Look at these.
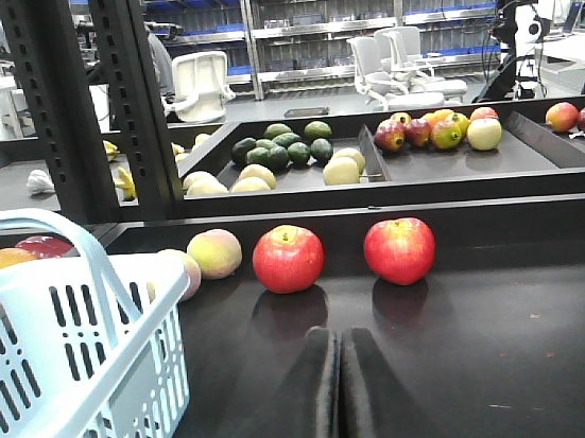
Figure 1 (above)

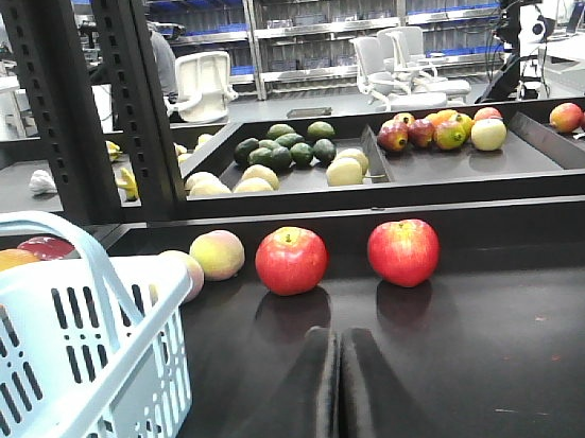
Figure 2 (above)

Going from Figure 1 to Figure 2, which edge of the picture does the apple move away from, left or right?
left
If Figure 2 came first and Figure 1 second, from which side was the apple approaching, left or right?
right
